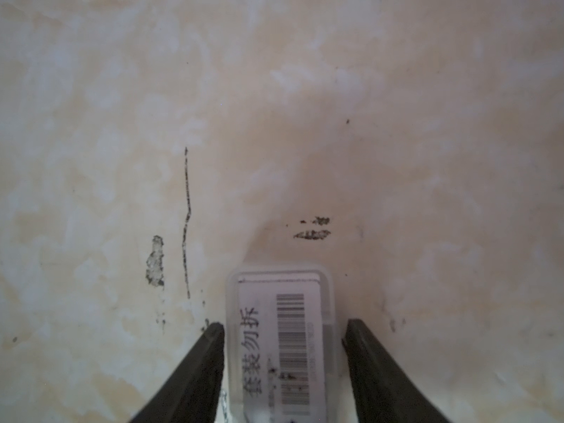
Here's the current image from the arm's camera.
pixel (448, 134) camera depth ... 10.0 cm
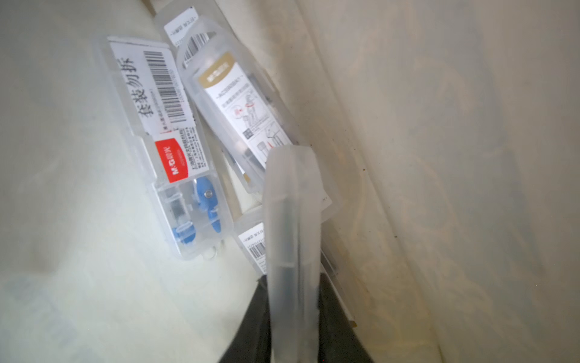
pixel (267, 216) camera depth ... 7.1 cm
